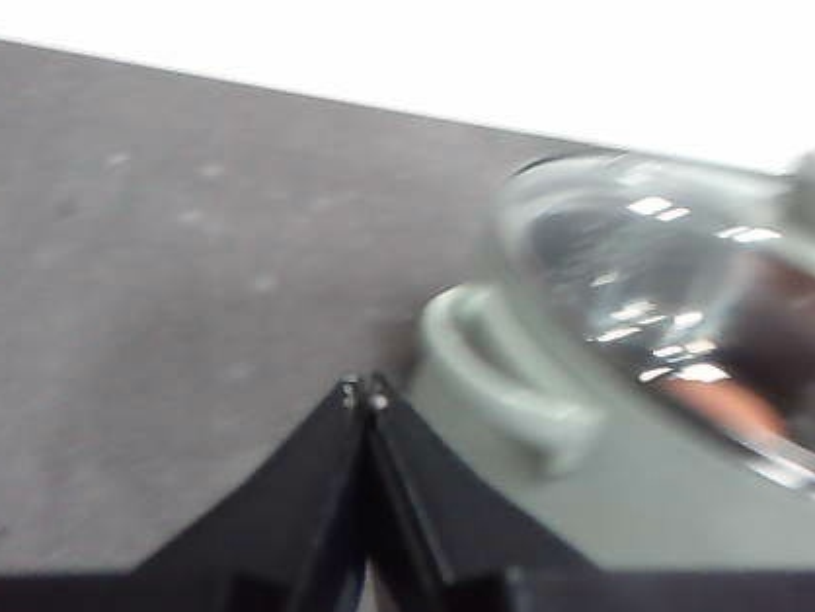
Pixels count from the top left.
### Measure the sideways offset of the lid @ (784,308) from the jaws.
6 in to the right

